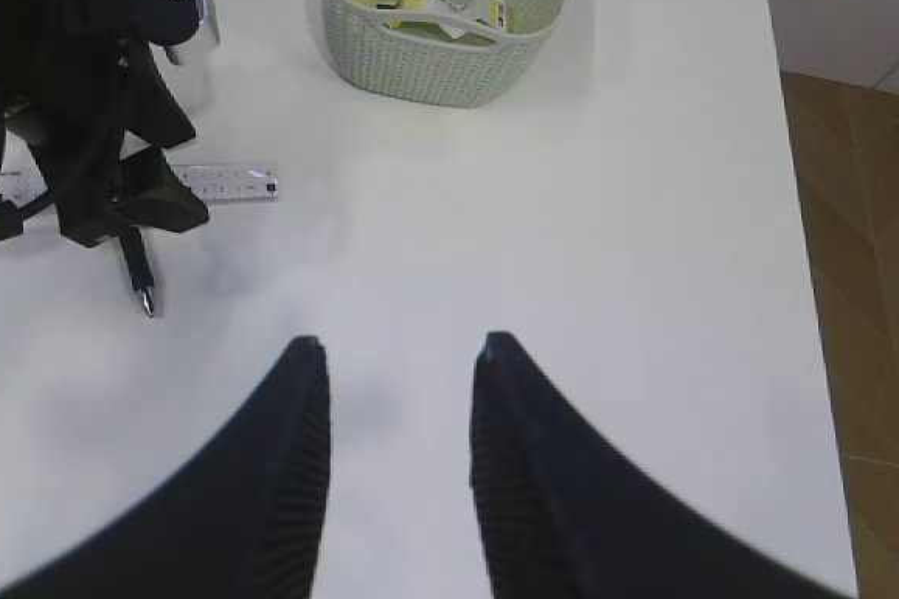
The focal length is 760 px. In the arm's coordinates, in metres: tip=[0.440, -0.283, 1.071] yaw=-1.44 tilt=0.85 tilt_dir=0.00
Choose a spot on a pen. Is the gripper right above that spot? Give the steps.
Pen: pixel (142, 287)
Spot straight below the gripper: (305, 481)
Offset right in the picture ≈ -0.092 m
Offset up in the picture ≈ 0.100 m
Picture right, in the arm's axes = (cos(yaw), sin(yaw)) = (cos(-1.44), sin(-1.44)) = (0.130, -0.991)
Picture up, in the arm's axes = (-sin(yaw), cos(yaw)) = (0.991, 0.130)
Move = offset right × picture right + offset up × picture up = -0.092 × (0.130, -0.991) + 0.100 × (0.991, 0.130) = (0.087, 0.104) m
Goal = tip + move = (0.440, -0.283) + (0.087, 0.104) = (0.527, -0.179) m
Length of the move = √(0.087² + 0.104²) = 0.136 m
Lined up (within 0.02 m)? 0.136 ≥ 0.02, so no
